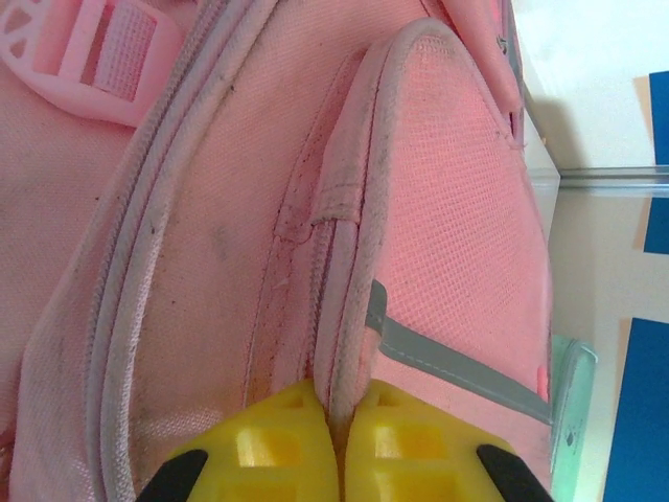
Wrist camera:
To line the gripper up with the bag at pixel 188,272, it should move 1.4 inches to the left and 1.0 inches up.
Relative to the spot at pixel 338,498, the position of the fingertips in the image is higher.
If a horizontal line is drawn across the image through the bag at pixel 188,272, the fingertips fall below it.
